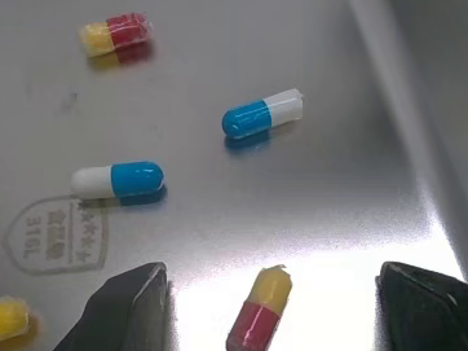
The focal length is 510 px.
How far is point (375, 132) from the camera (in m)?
0.121
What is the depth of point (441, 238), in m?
0.107
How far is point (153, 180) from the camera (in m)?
0.114
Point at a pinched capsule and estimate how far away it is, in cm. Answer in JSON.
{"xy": [257, 320], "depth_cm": 9.8}
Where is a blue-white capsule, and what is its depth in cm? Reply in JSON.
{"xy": [254, 118], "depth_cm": 11.8}
